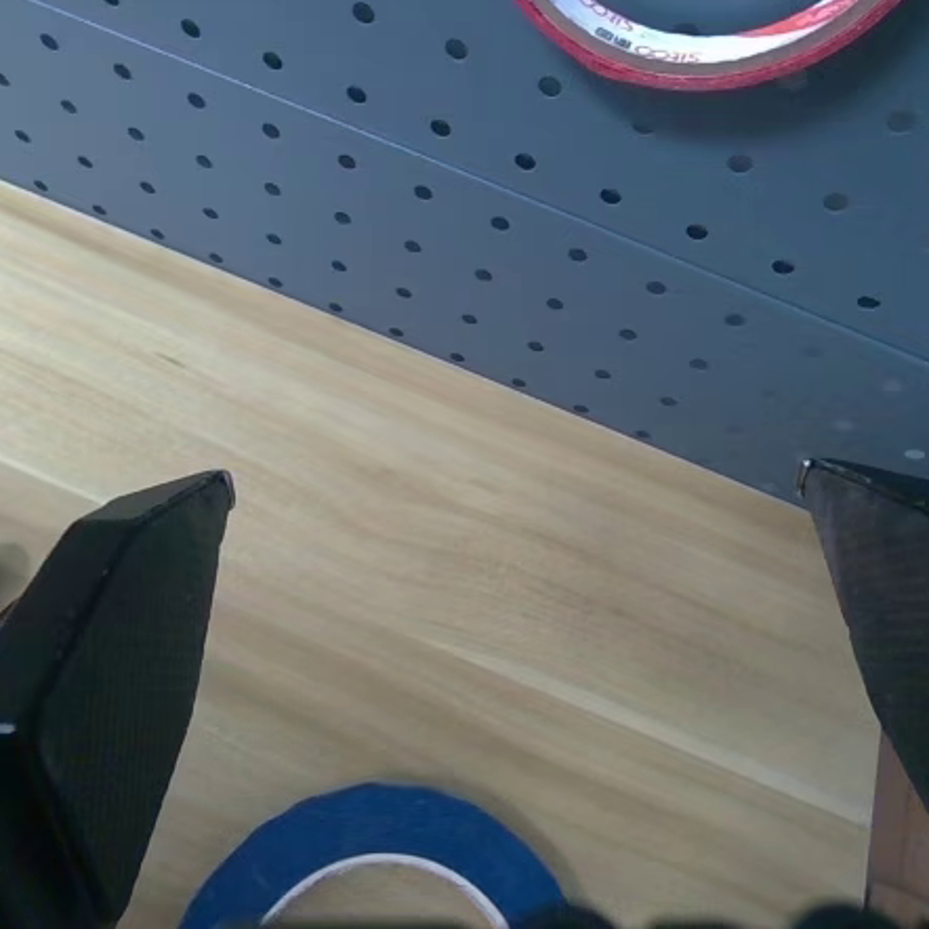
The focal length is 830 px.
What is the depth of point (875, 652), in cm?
8.9
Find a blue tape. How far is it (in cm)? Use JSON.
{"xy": [362, 824], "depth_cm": 22.8}
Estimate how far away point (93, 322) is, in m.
0.292
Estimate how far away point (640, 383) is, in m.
0.275
